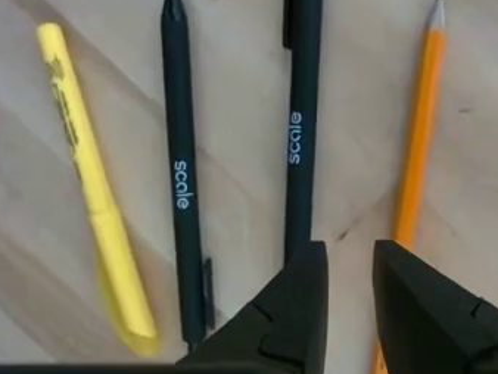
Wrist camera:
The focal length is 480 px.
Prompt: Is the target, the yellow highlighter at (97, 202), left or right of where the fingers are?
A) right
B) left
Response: B)

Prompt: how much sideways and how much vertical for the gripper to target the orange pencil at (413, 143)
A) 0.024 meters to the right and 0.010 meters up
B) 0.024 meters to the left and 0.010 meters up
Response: A)

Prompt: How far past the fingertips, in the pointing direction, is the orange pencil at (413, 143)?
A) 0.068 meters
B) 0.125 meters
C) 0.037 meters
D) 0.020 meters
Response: A)

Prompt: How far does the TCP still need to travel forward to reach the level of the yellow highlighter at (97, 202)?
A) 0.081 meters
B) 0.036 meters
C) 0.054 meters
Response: A)

